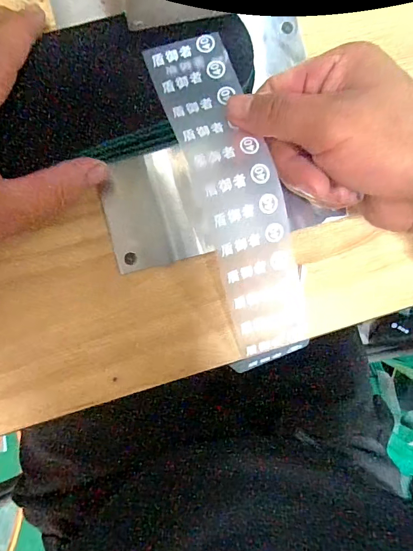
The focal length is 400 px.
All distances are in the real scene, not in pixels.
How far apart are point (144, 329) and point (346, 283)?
5.14 inches

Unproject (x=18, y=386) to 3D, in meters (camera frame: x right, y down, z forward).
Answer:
(-0.108, 0.064, 0.228)

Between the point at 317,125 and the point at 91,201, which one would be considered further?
the point at 91,201

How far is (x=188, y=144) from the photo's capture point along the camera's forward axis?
210 mm

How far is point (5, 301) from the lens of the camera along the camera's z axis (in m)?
0.230

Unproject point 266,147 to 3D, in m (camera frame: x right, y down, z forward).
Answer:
(0.032, -0.069, 0.214)

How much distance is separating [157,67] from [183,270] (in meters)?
0.114

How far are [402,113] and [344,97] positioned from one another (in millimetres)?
26

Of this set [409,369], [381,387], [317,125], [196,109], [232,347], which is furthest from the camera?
[381,387]

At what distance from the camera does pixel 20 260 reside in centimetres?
22.9

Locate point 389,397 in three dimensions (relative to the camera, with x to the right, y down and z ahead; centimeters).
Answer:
(43.0, 28.6, 93.8)

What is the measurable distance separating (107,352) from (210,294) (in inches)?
2.74

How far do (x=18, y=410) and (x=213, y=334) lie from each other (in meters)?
0.119

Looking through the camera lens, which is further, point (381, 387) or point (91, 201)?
point (381, 387)

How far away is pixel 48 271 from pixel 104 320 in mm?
43

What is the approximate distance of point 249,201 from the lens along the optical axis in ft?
0.692

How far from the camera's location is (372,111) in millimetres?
173

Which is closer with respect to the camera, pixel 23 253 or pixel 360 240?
pixel 23 253

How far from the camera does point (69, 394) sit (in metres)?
0.230

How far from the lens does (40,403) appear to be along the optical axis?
0.228 meters

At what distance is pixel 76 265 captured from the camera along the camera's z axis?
233 mm

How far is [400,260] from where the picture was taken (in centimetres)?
25.7

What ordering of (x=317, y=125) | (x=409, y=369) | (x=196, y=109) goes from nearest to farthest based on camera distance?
(x=317, y=125) → (x=196, y=109) → (x=409, y=369)
